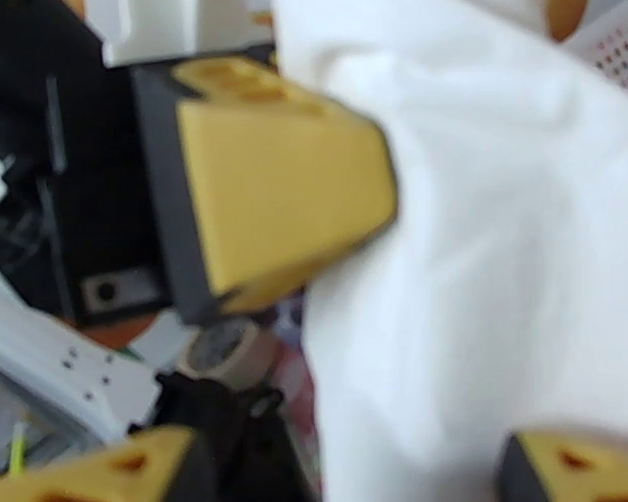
<question>Estimate depth: the spot at [327, 57]. In mm, please. Answer in JSON.</question>
<answer>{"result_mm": 108}</answer>
<question>Estimate depth: the spot at [30, 426]. In mm, please. Answer in JSON.</question>
<answer>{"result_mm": 955}</answer>
<question>Estimate depth: the spot at [223, 3]. In mm, please. Answer in JSON.</question>
<answer>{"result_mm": 185}</answer>
<question>Estimate depth: the spot at [209, 153]. In mm, please. Answer in JSON.</question>
<answer>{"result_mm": 115}</answer>
<question>Estimate depth: the spot at [106, 249]. In mm, please. Answer in JSON.</question>
<answer>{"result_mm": 167}</answer>
<question>Estimate depth: the spot at [449, 137]. In mm, please. Answer in JSON.</question>
<answer>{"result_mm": 98}</answer>
<question>Checking: how far is the spot at [172, 28] from my camera right now? In mm, please. Answer in JSON.</question>
<answer>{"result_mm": 182}</answer>
<question>The spot at [209, 153] to the spot at [327, 57], how far? In mm, please. Answer in JSON.</question>
<answer>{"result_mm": 26}</answer>
